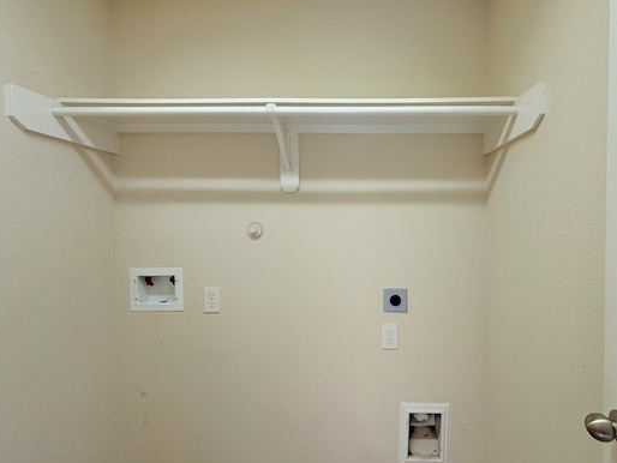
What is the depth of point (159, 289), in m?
1.572
